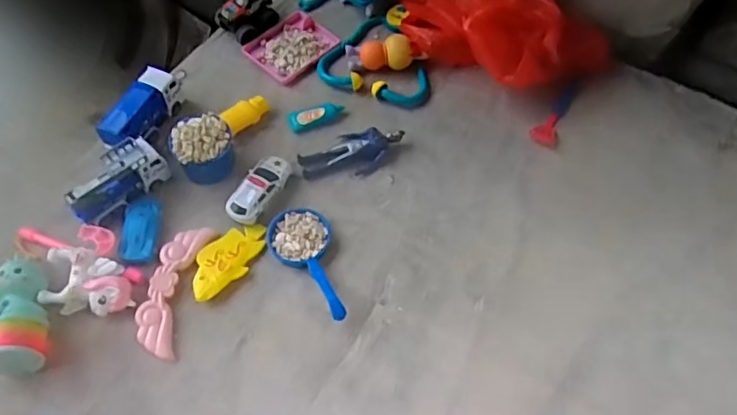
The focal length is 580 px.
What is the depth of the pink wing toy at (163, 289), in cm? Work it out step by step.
Edges: (203, 227), (156, 357)
Actual size ≈ 14.2 cm
Size in the image = √((203 − 156)² + (357 − 227)²) = 138 px
Depth = focal length × actual size ÷ size in the image = 580 × 14.2 ÷ 138 = 59.7 cm
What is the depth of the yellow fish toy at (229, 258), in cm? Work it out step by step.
Edges: (192, 284), (265, 231)
Actual size ≈ 9.6 cm
Size in the image = √((265 − 192)² + (284 − 231)²) = 90 px
Depth = focal length × actual size ÷ size in the image = 580 × 9.6 ÷ 90 = 61.9 cm
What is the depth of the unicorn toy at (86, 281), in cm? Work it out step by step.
Edges: (38, 301), (135, 302)
Actual size ≈ 9.9 cm
Size in the image = √((135 − 38)² + (302 − 301)²) = 97 px
Depth = focal length × actual size ÷ size in the image = 580 × 9.9 ÷ 97 = 59.2 cm
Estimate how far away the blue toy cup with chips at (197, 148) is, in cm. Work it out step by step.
Edges: (202, 113), (202, 184)
Actual size ≈ 8.0 cm
Size in the image = 184 − 113 = 71 px
Depth = focal length × actual size ÷ size in the image = 580 × 8.0 ÷ 71 = 65.4 cm
